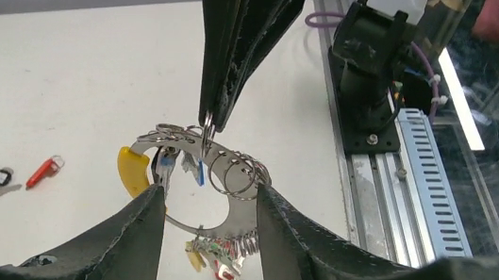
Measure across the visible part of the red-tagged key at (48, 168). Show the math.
True size ≈ 5.9 cm
Edges: (29, 189), (60, 157)
Apparent size = √((60 − 29)² + (189 − 157)²) = 45 px
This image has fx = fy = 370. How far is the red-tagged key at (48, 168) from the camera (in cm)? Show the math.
Depth = focal length × true size ÷ apparent size = 370 × 5.9 ÷ 45 = 48.5 cm
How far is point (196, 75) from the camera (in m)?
0.588
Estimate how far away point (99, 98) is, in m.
0.583
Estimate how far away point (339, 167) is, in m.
0.474
